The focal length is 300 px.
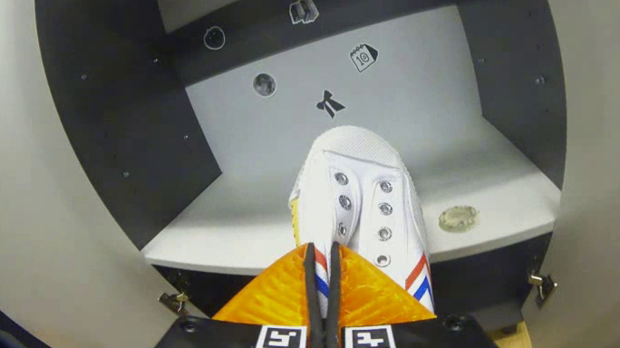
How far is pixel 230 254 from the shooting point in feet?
0.982

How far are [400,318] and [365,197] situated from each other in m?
0.094

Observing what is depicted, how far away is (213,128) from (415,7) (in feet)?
1.364

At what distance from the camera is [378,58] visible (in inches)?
15.25

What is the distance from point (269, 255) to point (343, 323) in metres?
0.206

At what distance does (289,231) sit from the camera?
0.313m

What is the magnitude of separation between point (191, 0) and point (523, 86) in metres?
0.514

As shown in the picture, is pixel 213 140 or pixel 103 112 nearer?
pixel 103 112

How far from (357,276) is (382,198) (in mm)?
67

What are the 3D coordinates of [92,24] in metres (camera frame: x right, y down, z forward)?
(-0.315, -0.215, 0.268)

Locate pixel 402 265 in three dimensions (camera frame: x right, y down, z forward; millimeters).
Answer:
(49, 58, 146)

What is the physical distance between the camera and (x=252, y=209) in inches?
15.04

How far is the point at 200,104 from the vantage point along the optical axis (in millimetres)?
488

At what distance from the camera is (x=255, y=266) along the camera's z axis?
0.887ft

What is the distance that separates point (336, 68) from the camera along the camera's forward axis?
1.341 ft

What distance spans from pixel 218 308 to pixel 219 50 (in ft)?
1.602

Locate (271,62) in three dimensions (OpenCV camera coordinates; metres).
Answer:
(-0.063, -0.196, 0.423)

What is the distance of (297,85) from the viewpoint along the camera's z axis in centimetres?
43.6

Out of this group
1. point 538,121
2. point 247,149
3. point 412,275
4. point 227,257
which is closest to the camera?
point 412,275

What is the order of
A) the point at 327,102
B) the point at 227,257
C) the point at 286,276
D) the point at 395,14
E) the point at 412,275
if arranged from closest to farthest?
the point at 286,276 < the point at 412,275 < the point at 227,257 < the point at 395,14 < the point at 327,102

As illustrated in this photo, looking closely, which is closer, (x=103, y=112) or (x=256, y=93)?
(x=103, y=112)

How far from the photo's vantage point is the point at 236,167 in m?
0.540

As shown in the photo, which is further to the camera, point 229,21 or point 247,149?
point 247,149
